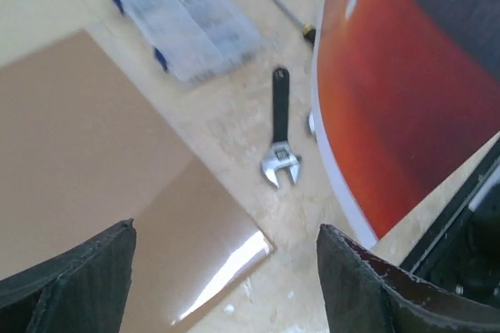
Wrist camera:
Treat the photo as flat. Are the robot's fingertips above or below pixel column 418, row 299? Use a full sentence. In the photo, the robot's fingertips are above pixel column 418, row 299.
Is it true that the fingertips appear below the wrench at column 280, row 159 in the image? Yes.
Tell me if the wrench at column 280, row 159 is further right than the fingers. Yes
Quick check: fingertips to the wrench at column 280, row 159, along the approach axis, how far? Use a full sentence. The gripper's remaining advance to be level with the wrench at column 280, row 159 is 24.8 cm.
